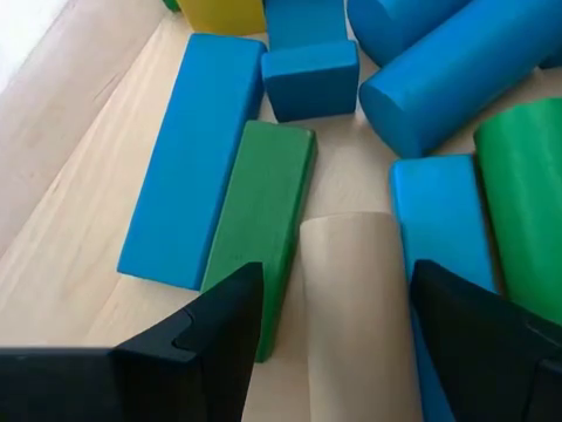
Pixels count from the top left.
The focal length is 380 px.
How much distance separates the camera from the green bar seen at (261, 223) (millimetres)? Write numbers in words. one hundred nine millimetres
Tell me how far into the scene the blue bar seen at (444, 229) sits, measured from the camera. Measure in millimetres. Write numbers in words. one hundred one millimetres
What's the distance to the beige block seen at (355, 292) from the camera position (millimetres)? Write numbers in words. eighty-nine millimetres
